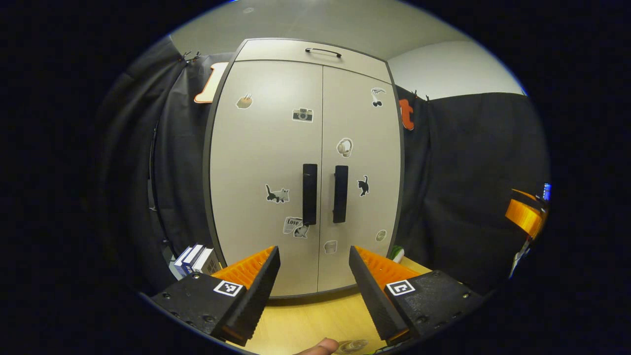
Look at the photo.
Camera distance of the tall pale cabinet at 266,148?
approx. 316 millimeters
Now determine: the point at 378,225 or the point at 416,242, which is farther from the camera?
the point at 416,242
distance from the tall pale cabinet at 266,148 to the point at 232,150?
approx. 75 millimeters
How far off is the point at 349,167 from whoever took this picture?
approx. 372 millimeters
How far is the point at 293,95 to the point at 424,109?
approx. 1249 millimeters
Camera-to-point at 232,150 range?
approx. 296 millimeters
